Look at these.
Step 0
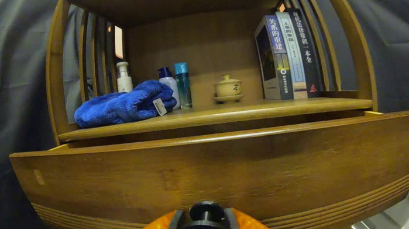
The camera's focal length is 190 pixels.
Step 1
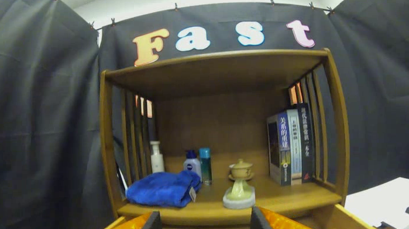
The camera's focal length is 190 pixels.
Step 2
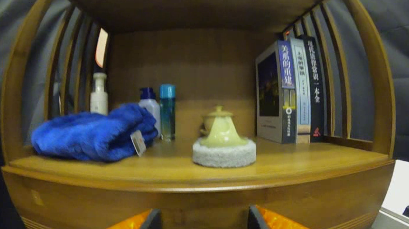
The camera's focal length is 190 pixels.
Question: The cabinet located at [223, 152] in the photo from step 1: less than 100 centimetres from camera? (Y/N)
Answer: Y

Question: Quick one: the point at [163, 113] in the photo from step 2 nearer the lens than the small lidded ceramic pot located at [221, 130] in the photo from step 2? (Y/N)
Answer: N

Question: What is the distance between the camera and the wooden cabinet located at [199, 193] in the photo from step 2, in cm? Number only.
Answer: 15.7

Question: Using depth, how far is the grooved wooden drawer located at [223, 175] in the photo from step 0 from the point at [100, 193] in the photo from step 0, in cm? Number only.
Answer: 12.0

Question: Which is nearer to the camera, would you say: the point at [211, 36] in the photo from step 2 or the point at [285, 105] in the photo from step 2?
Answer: point at [285, 105] in the photo from step 2

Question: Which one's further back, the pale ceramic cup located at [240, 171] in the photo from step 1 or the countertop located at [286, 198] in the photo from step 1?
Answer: pale ceramic cup

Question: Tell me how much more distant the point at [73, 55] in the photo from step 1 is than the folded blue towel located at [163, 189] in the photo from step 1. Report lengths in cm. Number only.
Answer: 63.5

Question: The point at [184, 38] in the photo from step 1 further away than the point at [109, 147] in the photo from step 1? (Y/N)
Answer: Y

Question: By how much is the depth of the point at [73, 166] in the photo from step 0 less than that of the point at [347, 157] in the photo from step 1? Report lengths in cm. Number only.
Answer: 19.0

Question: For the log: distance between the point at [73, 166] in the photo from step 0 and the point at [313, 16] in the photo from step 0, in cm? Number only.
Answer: 56.4

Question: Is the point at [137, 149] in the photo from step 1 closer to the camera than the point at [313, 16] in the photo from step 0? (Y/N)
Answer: N

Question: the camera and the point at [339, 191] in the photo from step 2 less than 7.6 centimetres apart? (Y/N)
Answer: N

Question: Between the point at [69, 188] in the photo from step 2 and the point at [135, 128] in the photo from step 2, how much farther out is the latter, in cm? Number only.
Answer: 13.6

